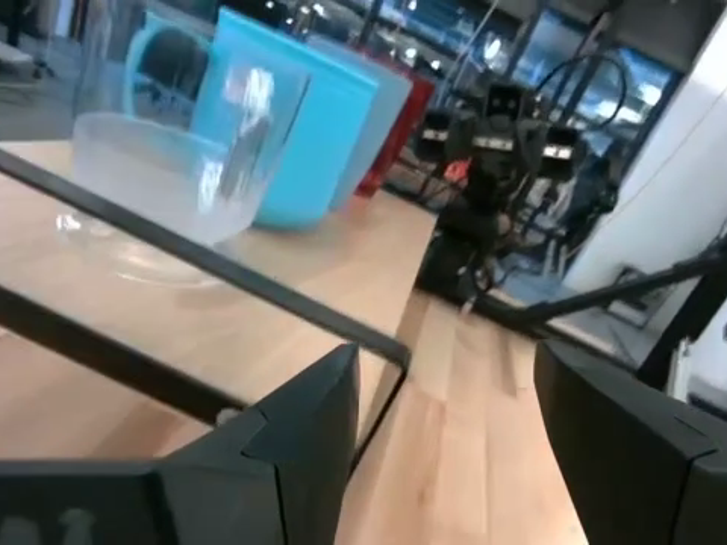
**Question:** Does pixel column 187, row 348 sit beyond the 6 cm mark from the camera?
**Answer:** Yes.

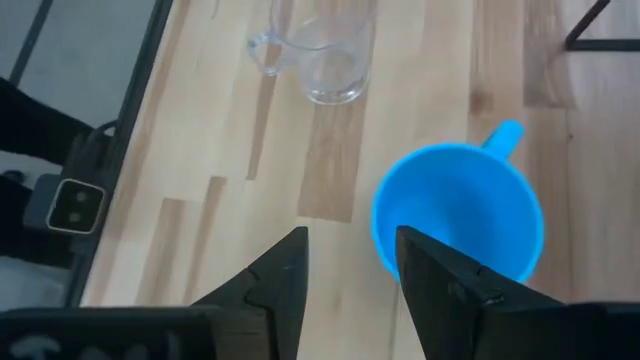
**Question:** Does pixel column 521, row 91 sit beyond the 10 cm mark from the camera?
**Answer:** Yes.

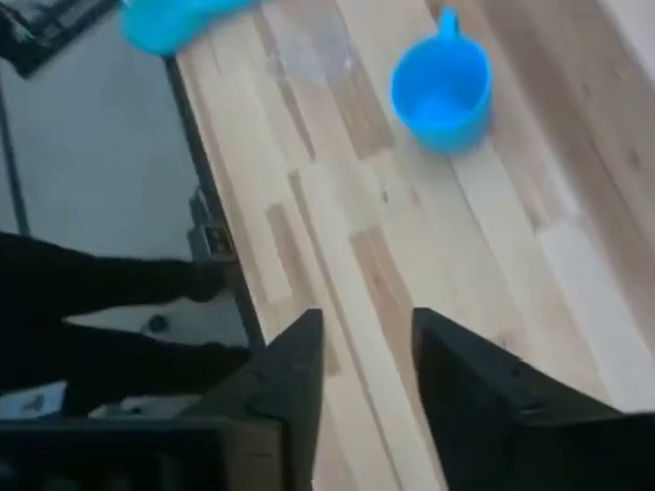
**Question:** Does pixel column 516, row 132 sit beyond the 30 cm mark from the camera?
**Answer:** Yes.

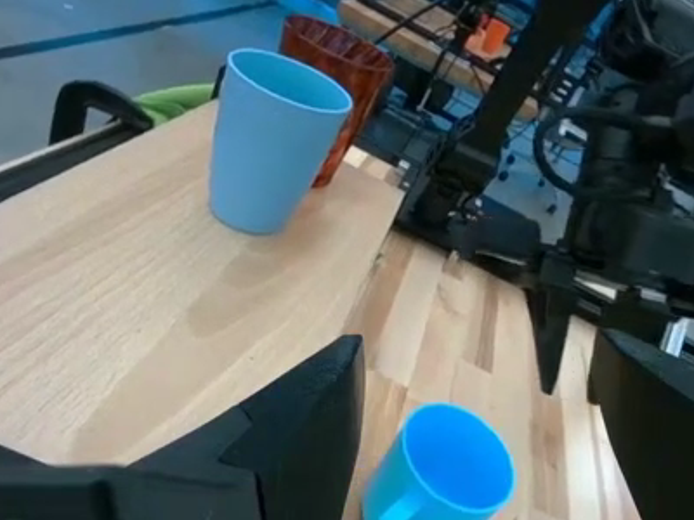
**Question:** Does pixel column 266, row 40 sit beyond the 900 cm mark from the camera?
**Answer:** No.

